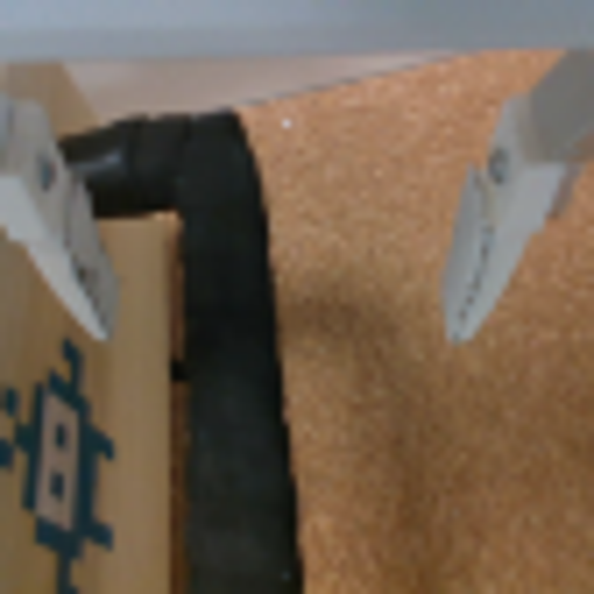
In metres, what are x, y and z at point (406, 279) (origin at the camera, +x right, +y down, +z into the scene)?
(0.054, -0.010, 0.393)

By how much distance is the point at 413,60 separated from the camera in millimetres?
460

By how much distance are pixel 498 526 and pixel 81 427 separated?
0.182 m

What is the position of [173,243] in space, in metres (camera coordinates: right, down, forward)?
(-0.075, -0.031, 0.428)

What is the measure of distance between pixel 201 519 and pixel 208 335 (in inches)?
2.01

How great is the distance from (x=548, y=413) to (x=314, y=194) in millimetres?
177

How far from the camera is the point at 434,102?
446mm

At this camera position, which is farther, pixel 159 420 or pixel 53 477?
pixel 159 420

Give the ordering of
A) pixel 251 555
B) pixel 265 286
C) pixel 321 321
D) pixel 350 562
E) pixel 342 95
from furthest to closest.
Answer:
pixel 342 95 > pixel 321 321 > pixel 350 562 > pixel 265 286 > pixel 251 555

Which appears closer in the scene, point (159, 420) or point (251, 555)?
point (251, 555)

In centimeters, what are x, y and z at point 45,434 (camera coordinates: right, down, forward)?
(-8.2, 4.4, 23.9)

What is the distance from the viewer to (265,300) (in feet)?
0.713

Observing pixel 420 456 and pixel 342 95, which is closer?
pixel 420 456

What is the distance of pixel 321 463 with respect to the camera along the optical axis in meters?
0.354

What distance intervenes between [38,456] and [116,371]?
82 mm

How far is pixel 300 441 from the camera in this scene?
1.185 feet

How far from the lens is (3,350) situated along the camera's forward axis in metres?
0.222

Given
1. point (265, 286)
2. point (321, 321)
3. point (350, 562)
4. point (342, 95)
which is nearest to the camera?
point (265, 286)

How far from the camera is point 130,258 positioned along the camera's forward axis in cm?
35.8

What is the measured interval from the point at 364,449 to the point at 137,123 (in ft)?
0.603

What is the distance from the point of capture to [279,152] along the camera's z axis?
449 mm

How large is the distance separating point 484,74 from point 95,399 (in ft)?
0.998

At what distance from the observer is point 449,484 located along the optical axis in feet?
1.109
